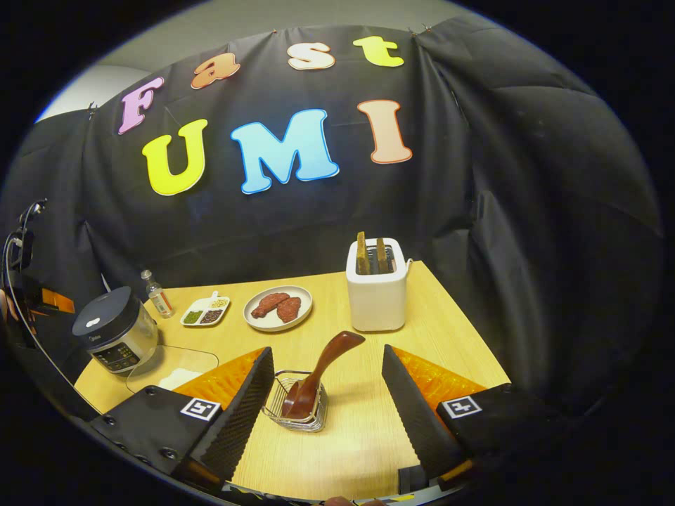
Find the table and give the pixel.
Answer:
[368, 436]

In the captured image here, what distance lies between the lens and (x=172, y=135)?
626 millimetres

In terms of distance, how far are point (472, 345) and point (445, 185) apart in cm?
71.5

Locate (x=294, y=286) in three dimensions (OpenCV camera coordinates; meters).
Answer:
(-0.127, 0.114, 0.663)

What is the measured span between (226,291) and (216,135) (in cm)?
69.1

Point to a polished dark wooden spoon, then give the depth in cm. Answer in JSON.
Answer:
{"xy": [326, 358], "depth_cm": 26.3}

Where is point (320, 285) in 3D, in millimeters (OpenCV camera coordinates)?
(-52, 118, 709)

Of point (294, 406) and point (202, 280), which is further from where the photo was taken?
point (202, 280)

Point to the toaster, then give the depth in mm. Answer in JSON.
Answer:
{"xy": [376, 295], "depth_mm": 431}

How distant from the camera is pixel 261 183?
2.481 feet

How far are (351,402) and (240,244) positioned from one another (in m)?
0.74

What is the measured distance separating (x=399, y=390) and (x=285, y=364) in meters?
0.39

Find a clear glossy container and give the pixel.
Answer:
(171, 365)

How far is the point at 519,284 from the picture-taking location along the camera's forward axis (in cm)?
60.1

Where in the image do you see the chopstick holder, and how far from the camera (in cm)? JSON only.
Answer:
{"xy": [297, 412], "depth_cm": 21.8}

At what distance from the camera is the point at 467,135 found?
2.426ft

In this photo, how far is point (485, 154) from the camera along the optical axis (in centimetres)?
68.2

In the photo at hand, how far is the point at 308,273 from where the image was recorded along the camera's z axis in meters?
0.89

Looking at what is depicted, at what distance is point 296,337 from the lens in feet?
1.61

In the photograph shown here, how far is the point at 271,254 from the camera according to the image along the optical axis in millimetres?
851

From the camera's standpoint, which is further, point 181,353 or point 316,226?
point 316,226

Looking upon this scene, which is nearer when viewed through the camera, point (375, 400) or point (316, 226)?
point (375, 400)
